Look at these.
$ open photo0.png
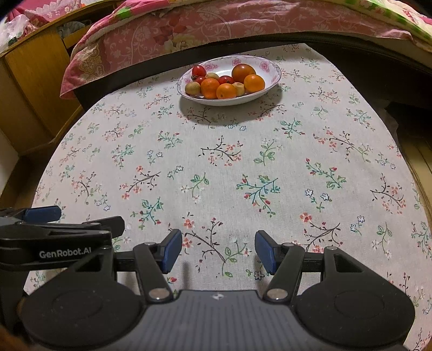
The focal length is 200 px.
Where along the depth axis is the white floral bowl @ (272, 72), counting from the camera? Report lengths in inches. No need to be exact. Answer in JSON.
{"answer_in": 12}
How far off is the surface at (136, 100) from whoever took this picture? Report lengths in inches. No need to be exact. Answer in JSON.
{"answer_in": 15}
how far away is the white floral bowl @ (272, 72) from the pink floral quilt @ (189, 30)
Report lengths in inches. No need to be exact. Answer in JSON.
{"answer_in": 9}
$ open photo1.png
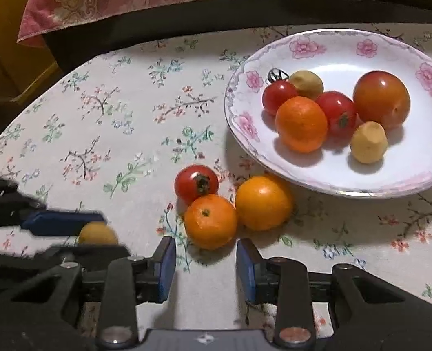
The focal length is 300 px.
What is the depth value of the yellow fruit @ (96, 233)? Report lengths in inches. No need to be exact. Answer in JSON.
{"answer_in": 7}
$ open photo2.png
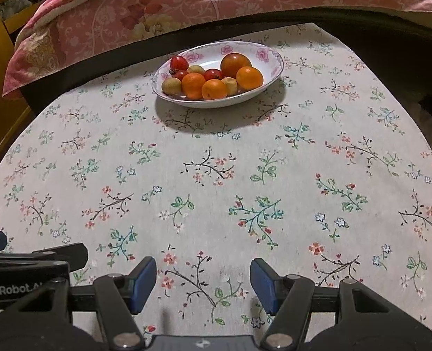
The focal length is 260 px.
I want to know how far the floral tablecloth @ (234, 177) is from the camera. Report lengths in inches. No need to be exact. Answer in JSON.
{"answer_in": 10}
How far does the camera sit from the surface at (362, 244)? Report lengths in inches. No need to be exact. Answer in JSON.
{"answer_in": 7}
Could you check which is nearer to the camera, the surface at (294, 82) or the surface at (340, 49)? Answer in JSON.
{"answer": "surface at (294, 82)"}
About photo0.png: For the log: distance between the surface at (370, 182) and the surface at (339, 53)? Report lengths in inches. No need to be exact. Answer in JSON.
{"answer_in": 15}
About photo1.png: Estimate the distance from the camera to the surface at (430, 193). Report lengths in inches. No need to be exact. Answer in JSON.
{"answer_in": 6}
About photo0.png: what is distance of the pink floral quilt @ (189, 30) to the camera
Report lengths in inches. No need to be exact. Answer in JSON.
{"answer_in": 14}
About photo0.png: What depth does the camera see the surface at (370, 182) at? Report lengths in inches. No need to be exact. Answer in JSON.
{"answer_in": 7}
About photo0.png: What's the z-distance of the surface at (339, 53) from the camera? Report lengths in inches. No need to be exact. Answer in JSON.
{"answer_in": 14}
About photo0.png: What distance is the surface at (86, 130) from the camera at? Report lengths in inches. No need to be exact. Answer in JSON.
{"answer_in": 14}
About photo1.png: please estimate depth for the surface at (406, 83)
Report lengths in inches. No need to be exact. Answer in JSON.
{"answer_in": 8}
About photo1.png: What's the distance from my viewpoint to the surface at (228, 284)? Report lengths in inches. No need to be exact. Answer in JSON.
{"answer_in": 7}
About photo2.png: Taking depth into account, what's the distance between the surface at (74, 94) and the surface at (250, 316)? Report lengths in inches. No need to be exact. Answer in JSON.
{"answer_in": 19}
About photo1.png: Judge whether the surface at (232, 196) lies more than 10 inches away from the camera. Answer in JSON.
{"answer": false}
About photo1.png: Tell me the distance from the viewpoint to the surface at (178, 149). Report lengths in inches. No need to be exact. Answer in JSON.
{"answer_in": 9}
